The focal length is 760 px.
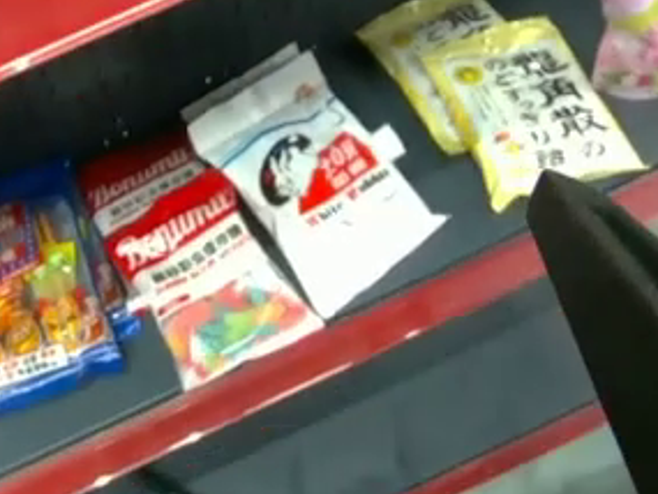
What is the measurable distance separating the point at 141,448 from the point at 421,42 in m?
0.473

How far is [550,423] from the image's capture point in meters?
1.024

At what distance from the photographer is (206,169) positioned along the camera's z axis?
0.705 meters

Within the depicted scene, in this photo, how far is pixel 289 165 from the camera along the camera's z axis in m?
0.679

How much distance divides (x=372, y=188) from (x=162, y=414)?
0.863ft

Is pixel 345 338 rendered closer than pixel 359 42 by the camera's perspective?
Yes

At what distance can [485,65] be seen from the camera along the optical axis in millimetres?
755

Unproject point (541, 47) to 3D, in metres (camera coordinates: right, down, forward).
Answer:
(0.195, -0.190, 0.768)

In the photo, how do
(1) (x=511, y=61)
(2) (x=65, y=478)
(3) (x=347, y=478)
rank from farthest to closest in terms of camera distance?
(3) (x=347, y=478), (1) (x=511, y=61), (2) (x=65, y=478)

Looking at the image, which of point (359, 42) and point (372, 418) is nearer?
point (359, 42)

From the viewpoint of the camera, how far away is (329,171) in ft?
2.229

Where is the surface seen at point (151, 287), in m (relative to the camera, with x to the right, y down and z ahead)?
(-0.153, 0.035, 0.637)

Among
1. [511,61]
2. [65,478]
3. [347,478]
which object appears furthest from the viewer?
[347,478]

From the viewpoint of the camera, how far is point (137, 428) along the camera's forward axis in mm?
611

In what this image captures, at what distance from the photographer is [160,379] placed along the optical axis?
0.623 metres

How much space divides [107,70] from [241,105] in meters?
0.136

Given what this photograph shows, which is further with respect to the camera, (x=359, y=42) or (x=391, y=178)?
(x=359, y=42)

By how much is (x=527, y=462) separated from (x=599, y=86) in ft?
1.662

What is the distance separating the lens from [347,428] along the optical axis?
3.326 feet

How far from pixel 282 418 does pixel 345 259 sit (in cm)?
42.5

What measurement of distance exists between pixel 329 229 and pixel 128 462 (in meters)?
0.259

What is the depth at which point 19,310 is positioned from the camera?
63.2 centimetres

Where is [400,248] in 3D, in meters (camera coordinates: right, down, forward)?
(0.057, 0.001, 0.670)
